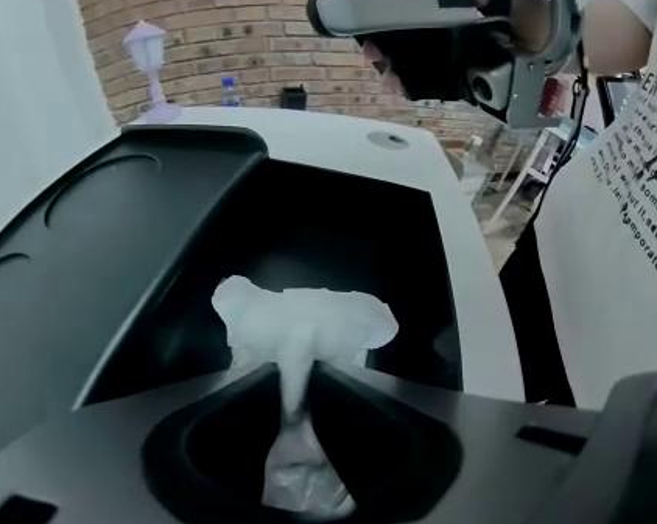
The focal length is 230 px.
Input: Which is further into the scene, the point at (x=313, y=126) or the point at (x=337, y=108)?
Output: the point at (x=337, y=108)
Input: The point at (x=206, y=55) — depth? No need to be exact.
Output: 69 centimeters
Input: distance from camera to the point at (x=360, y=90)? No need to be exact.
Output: 108 centimeters
